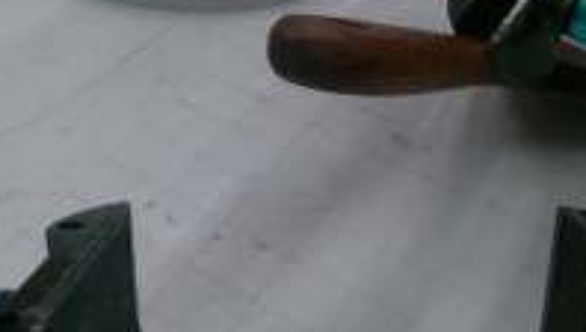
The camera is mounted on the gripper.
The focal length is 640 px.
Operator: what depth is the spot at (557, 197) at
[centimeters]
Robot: Close to 23 cm.
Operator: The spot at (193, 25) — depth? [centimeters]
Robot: About 28 cm.
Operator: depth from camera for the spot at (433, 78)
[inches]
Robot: I'd say 6 in.
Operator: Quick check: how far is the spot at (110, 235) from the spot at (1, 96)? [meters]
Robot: Around 0.17 m, point to point.
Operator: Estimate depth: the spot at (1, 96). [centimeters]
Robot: Depth: 24 cm.
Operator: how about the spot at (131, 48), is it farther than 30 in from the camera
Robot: no
